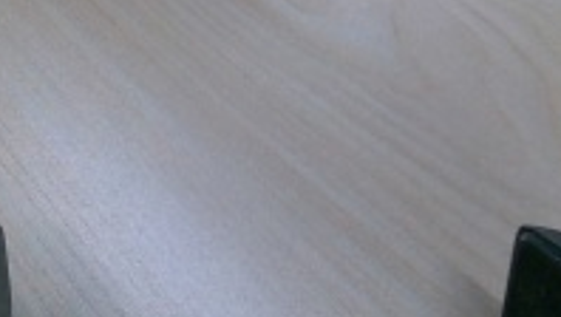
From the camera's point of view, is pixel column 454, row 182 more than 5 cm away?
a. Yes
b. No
a
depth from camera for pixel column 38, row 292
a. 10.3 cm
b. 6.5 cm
a
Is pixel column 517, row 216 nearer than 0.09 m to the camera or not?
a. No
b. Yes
a
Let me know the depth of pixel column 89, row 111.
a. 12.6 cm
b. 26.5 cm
a
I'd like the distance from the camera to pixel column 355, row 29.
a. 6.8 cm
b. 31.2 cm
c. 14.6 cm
c
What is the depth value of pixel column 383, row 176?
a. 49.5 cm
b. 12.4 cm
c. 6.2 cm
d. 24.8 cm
b
